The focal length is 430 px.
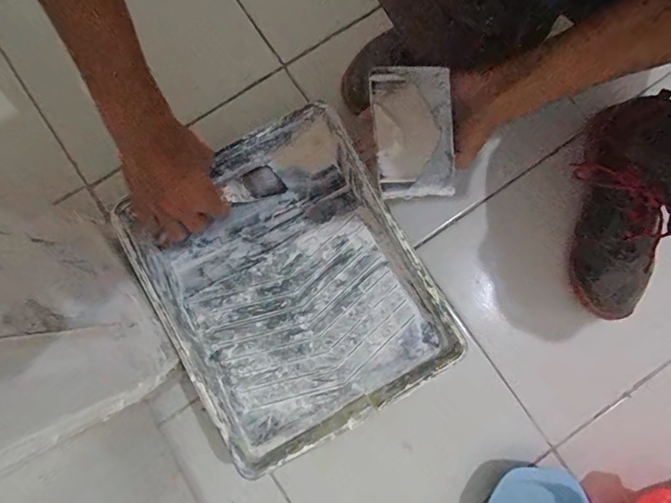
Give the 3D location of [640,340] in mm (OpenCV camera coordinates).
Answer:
(425, 123, 598)

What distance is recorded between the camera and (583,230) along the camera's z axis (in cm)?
53.5

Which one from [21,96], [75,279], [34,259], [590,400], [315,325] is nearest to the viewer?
[34,259]

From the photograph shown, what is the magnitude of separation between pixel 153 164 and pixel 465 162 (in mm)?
305

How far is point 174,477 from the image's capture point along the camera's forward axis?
1.597ft

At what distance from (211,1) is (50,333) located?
556 millimetres

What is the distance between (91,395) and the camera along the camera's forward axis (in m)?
0.292

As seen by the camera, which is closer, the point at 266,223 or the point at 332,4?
the point at 266,223

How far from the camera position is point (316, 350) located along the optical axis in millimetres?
499

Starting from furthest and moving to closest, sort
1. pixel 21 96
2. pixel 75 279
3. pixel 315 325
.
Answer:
pixel 21 96 → pixel 315 325 → pixel 75 279

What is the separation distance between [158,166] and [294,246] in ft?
0.595

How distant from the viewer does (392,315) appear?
0.505m

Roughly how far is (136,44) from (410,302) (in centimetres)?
37.6

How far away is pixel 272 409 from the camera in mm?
487

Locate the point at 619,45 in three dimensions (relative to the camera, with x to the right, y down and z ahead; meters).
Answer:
(0.241, -0.175, 0.364)

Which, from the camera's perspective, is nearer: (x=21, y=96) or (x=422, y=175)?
(x=422, y=175)

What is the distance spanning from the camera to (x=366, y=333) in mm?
501

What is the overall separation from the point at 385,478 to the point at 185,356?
1.055ft

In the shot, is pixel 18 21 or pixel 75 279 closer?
pixel 75 279

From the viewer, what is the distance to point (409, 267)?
19.68 inches

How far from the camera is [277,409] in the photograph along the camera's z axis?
487 mm

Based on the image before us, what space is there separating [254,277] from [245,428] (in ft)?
0.561

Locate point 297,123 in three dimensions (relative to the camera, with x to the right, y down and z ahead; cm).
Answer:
(-4.6, -15.3, 51.1)
